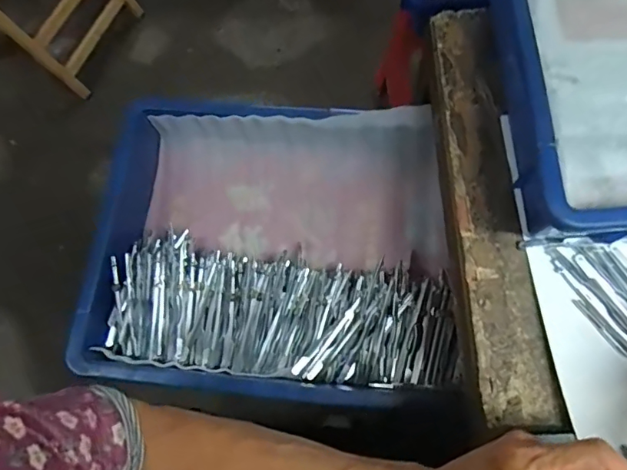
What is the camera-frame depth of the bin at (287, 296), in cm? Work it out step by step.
Edges: (71, 326), (455, 326)
Real size parallel to the image plane ≈ 40.1 cm
Apparent size = 455 − 71 = 384 px
Focal length ≈ 480 px
Depth = focal length × real size ÷ apparent size = 480 × 40.1 ÷ 384 = 50.1 cm
